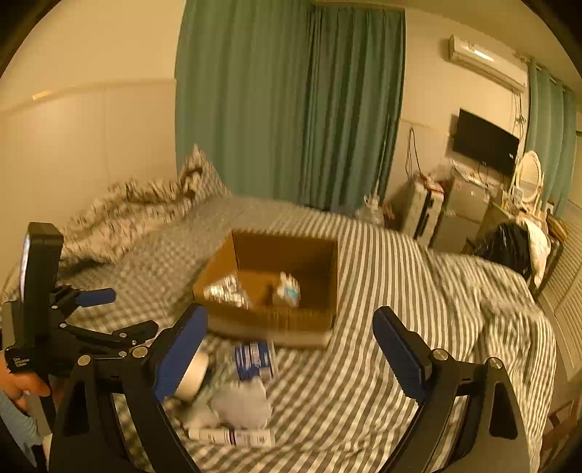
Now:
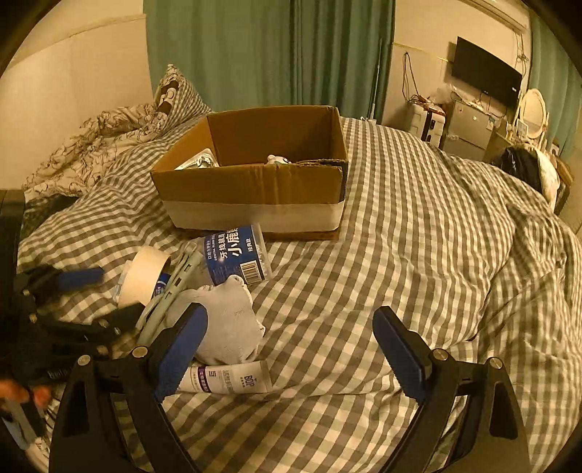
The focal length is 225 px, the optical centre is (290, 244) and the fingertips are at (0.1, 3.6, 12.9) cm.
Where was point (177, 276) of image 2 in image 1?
[219, 377]
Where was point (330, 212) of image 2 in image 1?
[323, 336]
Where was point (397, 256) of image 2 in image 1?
[368, 364]
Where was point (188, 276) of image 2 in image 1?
[226, 379]
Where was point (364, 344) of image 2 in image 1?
[336, 422]
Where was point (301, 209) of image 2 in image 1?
[302, 334]
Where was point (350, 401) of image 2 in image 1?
[323, 455]
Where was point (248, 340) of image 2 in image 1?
[263, 416]
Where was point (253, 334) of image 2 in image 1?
[266, 414]
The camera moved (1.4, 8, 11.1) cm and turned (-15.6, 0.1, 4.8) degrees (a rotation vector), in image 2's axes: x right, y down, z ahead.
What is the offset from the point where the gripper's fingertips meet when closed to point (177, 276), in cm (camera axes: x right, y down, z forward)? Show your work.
Match in image 1: (219, 377)
Lens distortion: large, but it mostly cancels out here
With the camera's turn undone = (219, 377) rotated by (15.6, -0.1, -4.8) degrees = (234, 309)
Disparity in x = 234 - 177 = 57 px
Pixels from centre = 234 - 290 = -56 px
Depth = (focal length * move right - pixels from centre * move ahead) / disparity = (225 * 1.4 - (-56) * 11.1) / 57 = (315 - (-621.6)) / 57 = 936.6 / 57 = 16.4 cm
Right of the camera ≈ -9.1 cm
Down from the camera ≈ 2.6 cm
From the fingertips = (right, down, depth) - fingertips = (-9.1, 2.6, 16.4) - (0.1, 3.6, 12.9) = (-9.2, -1.0, 3.5) cm
Between the fingers? no
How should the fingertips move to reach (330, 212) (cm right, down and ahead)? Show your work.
Match in image 1: (323, 336)
Lens distortion: too large to triangulate
Depth by eye ≈ 23.5 cm
Right of the camera = (x - centre x) * depth / focal length = (330 - 290) * 23.5 / 225 = 4.2 cm
Down from the camera = (y - centre y) * depth / focal length = (212 - 244) * 23.5 / 225 = -3.3 cm
From the fingertips = (right, down, depth) - fingertips = (4.2, -3.3, 23.5) - (0.1, 3.6, 12.9) = (4.1, -6.9, 10.6) cm
Between the fingers? no
